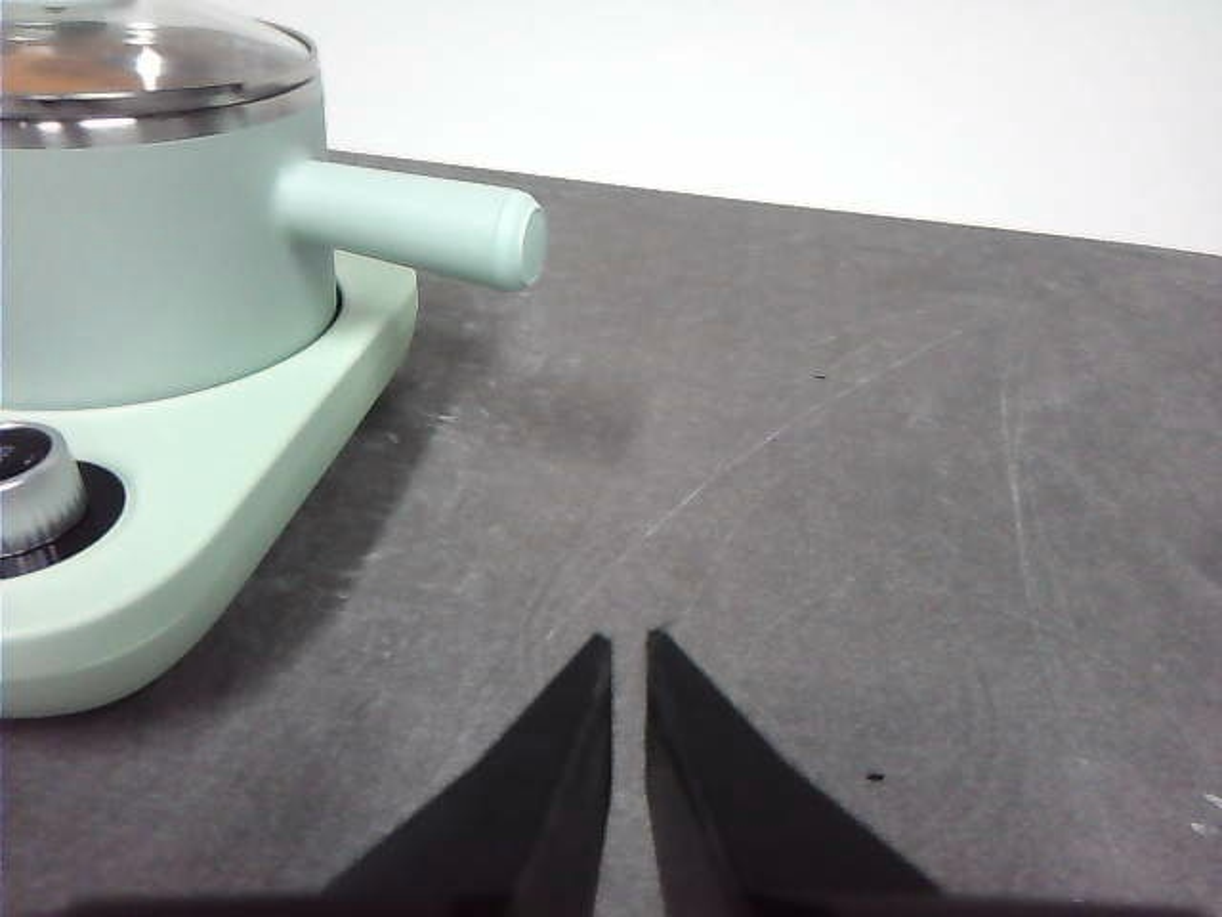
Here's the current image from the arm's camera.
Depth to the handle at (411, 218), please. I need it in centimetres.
About 27.2 centimetres.

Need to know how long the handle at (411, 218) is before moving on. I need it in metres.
About 0.087 metres.

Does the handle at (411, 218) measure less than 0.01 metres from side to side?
No.

